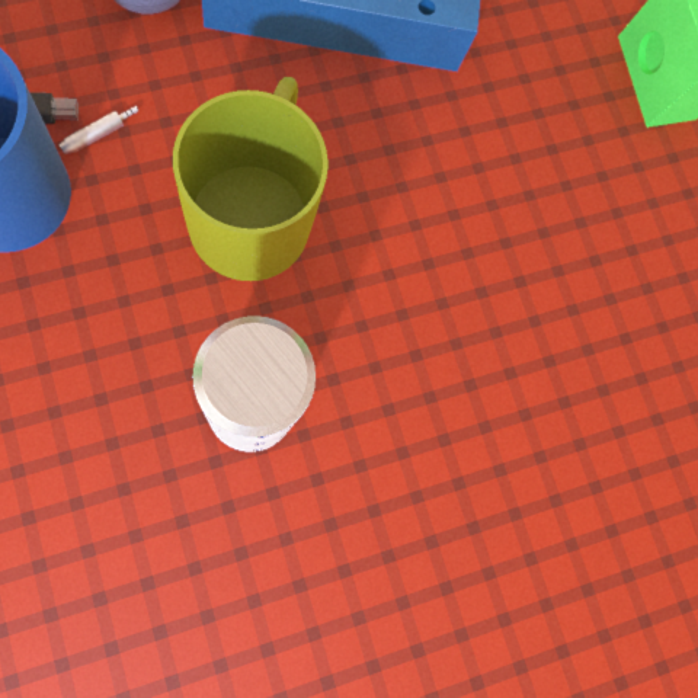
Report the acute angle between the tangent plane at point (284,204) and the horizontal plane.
0 deg
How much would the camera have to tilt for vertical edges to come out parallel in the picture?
76 deg
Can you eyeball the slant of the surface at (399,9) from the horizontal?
2 deg
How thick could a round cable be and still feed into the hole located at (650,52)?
3 cm
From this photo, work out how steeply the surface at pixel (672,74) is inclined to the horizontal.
90 deg
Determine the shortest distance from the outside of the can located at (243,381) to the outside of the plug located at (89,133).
17 cm
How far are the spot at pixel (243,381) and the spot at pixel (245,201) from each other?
19 cm
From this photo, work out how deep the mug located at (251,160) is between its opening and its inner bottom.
8 cm
